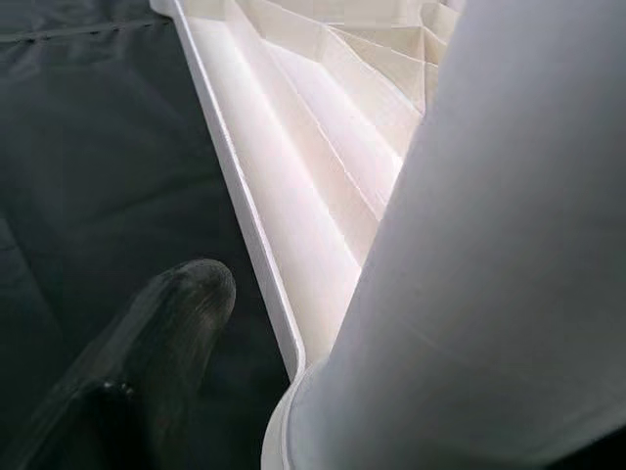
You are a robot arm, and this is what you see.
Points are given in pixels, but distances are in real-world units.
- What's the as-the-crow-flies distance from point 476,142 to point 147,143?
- 0.268 m
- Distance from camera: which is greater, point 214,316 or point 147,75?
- Point 147,75
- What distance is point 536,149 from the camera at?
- 0.082 m
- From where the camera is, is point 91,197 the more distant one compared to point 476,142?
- Yes
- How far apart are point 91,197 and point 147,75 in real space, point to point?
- 0.154 m
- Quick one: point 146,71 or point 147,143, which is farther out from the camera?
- Point 146,71
